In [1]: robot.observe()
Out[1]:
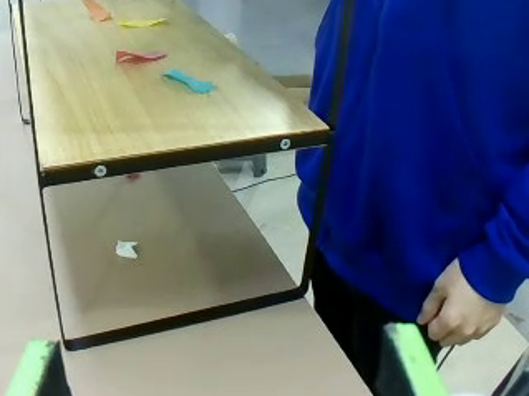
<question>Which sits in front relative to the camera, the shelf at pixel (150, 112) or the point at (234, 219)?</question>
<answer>the shelf at pixel (150, 112)</answer>
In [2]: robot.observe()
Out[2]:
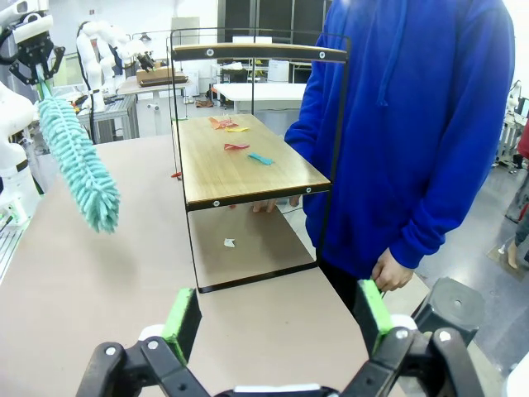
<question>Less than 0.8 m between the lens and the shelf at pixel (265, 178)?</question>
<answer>yes</answer>
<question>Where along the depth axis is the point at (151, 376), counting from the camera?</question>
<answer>about 0.089 m</answer>
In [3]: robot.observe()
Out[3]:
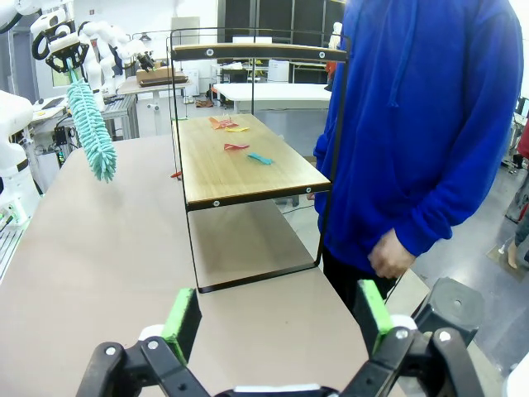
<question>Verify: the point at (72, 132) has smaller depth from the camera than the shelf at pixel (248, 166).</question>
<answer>no</answer>
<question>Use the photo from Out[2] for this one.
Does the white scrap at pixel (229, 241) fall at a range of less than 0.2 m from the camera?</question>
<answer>no</answer>
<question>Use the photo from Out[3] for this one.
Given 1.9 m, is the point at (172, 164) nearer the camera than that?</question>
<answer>yes</answer>
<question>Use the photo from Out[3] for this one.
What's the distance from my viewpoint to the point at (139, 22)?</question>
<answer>about 4.759 m</answer>
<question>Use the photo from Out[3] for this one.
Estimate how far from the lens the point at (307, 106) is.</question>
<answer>about 1.882 m</answer>
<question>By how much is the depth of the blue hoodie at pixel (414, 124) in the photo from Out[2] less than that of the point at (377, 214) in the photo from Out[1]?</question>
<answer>0.197 m</answer>
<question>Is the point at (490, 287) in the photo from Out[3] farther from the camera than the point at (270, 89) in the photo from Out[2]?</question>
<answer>no</answer>
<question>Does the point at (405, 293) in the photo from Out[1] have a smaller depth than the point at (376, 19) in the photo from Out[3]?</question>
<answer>no</answer>
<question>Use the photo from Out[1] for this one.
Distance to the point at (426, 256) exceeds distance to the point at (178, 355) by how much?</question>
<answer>about 0.133 m</answer>
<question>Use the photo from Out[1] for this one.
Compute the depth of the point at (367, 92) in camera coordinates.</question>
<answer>about 0.549 m</answer>
